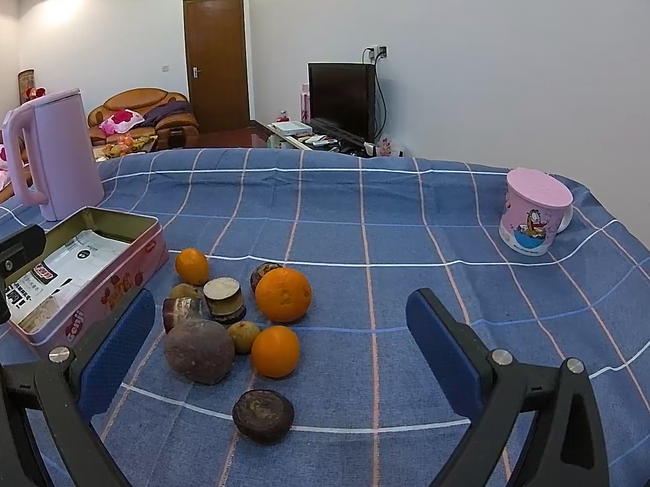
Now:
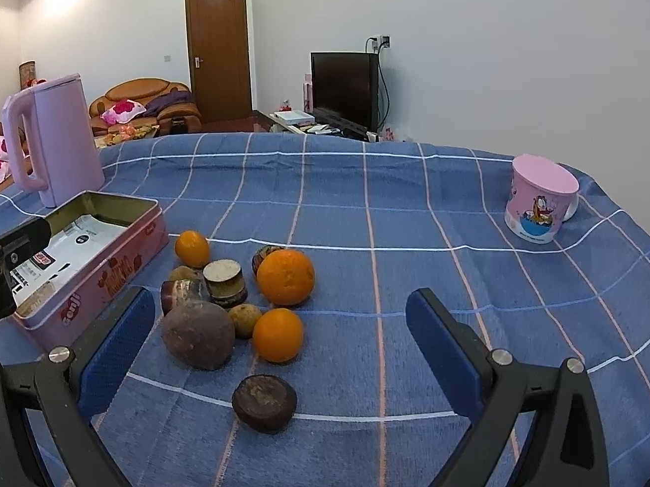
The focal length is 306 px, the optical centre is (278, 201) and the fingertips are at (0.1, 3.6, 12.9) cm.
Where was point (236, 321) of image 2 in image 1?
[235, 338]
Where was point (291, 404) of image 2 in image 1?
[288, 417]
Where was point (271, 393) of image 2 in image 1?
[269, 406]
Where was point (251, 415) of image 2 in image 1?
[250, 427]
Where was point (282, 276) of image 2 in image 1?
[279, 295]
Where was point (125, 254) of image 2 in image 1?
[127, 271]
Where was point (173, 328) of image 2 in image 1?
[175, 346]
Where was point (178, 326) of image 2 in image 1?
[179, 343]
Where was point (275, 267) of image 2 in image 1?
[272, 286]
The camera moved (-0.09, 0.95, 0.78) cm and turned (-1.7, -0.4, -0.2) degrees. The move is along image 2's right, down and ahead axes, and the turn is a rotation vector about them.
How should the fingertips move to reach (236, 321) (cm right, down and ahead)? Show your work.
Same point in image 1: (235, 338)
Lens distortion: small
Without the rotation = (235, 338) rotated by (1.7, 0.4, 0.2) degrees = (237, 327)
Parallax in y = 327 - 321 = 6 px, too small to triangulate
Depth: about 20.8 cm
Right of the camera: about -3.1 cm
Down from the camera: about 8.7 cm
From the fingertips = (right, down, depth) - fingertips = (-3.1, 8.7, 20.8) - (0.1, 3.6, 12.9) = (-3.2, 5.1, 7.9) cm
If I closed now, would that point be between the fingertips? no
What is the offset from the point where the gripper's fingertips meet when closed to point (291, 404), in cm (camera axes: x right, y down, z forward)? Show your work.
Same point in image 1: (288, 417)
Lens distortion: too large to triangulate
Depth: about 14.4 cm
Right of the camera: about 0.7 cm
Down from the camera: about 11.4 cm
From the fingertips = (right, down, depth) - fingertips = (0.7, 11.4, 14.4) - (0.1, 3.6, 12.9) = (0.6, 7.8, 1.5) cm
If I closed now, would that point be between the fingertips? no
